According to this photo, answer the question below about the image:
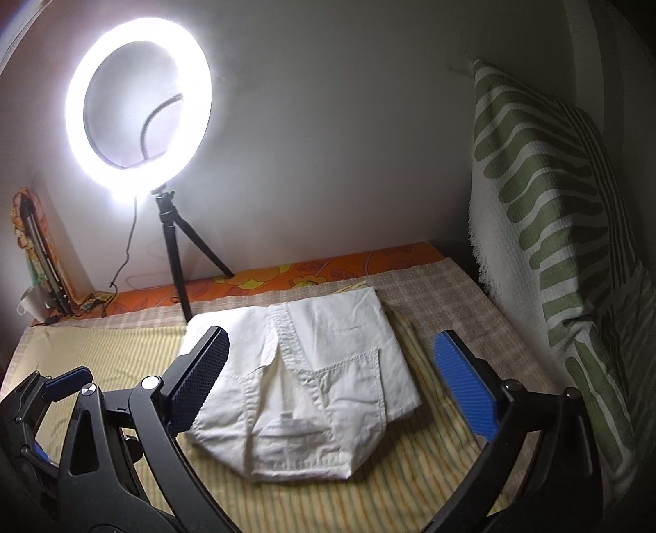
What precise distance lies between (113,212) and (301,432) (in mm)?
475

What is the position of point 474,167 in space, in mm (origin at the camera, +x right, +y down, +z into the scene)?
(275, -172, 398)

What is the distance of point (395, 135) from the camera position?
15.56 inches

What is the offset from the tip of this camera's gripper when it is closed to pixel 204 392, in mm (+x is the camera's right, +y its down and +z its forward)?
(-49, 16, -50)

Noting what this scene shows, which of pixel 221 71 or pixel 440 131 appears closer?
pixel 221 71

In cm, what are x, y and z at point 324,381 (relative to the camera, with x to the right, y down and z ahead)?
(-0.5, 12.6, 23.6)

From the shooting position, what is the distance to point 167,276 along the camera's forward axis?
1.454ft

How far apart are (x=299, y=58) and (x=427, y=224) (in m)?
0.406

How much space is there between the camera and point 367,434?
18.8 centimetres

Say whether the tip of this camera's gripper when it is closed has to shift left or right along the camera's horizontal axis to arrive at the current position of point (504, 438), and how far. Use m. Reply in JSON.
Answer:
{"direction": "right", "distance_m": 0.044}

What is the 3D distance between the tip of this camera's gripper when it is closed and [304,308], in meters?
0.199

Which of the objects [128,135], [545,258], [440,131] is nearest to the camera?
[128,135]

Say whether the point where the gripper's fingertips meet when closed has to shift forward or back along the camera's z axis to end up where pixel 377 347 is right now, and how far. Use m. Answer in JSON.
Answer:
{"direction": "forward", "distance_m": 0.139}

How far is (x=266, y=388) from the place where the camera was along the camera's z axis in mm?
234

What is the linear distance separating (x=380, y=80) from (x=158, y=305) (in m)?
0.566

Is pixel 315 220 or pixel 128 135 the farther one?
pixel 315 220

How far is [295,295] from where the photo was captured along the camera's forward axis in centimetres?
40.5

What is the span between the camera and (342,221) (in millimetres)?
468

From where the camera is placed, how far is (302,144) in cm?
37.8

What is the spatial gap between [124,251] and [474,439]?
637mm

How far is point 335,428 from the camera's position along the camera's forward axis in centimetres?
19.3

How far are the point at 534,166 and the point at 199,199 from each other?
0.568 metres

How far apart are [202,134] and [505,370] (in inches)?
19.53

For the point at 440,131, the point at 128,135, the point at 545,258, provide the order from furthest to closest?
the point at 440,131 > the point at 545,258 > the point at 128,135

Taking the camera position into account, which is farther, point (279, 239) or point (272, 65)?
point (279, 239)

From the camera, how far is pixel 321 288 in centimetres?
41.6

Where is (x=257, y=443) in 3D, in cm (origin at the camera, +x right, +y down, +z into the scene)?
(-6.8, 17.7, 18.6)
